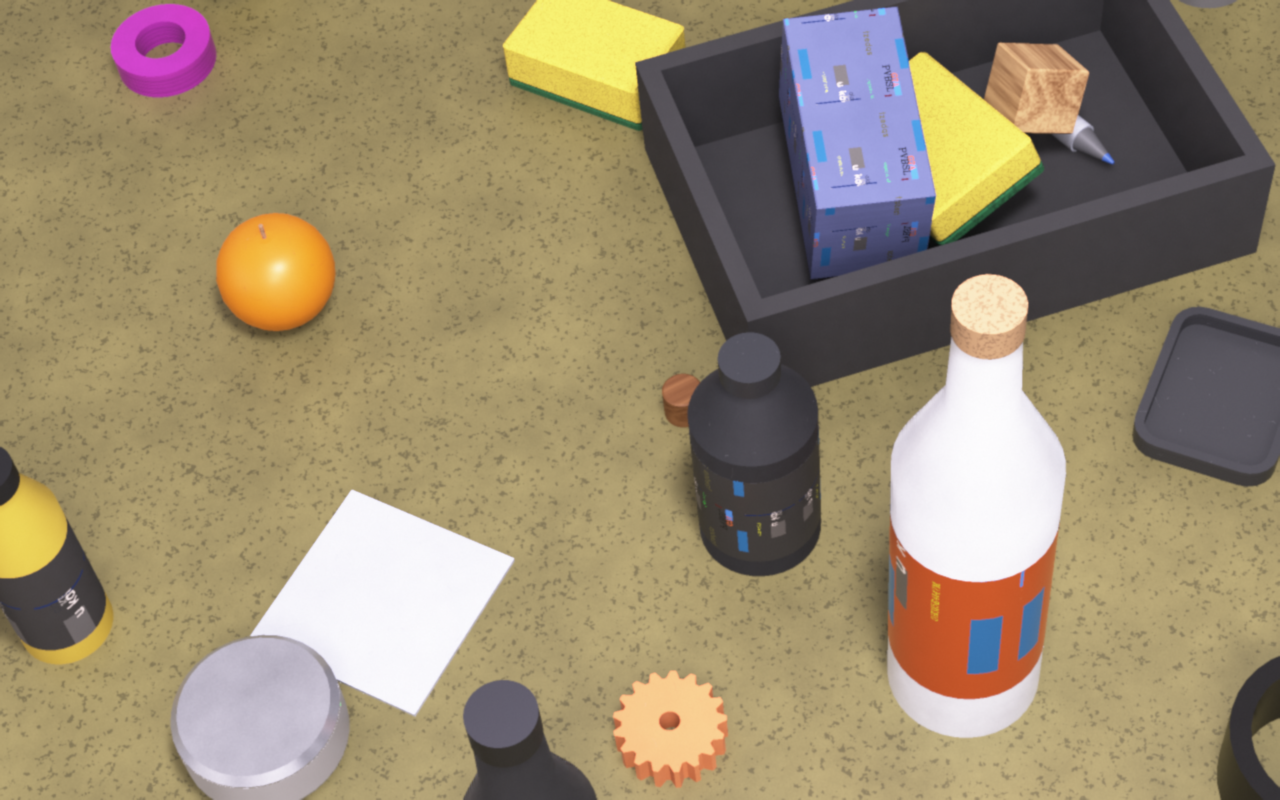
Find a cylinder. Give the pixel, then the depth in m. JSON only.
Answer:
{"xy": [678, 398], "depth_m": 1.244}

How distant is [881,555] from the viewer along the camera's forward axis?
3.943 feet

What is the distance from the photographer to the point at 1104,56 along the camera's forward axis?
1.389 meters

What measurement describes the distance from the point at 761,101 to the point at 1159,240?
0.824ft

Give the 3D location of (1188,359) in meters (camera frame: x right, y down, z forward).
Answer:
(0.299, -0.022, 1.255)

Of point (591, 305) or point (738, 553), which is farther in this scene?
point (591, 305)

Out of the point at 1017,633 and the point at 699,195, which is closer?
the point at 1017,633

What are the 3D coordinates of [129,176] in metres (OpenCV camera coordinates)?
(-0.311, -0.136, 1.399)

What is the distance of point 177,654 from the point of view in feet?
3.939

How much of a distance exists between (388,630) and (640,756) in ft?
0.519

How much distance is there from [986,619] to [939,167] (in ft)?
1.082

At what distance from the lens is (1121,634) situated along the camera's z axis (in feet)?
3.818

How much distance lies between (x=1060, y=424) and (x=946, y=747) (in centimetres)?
20.5

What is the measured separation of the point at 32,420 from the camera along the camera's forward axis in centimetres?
129.7

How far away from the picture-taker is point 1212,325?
1265mm

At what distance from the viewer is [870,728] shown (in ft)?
3.754

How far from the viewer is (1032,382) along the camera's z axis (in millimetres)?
1258

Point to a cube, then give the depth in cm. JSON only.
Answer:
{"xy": [1036, 87], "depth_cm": 129.2}

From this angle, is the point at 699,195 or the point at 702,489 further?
the point at 699,195
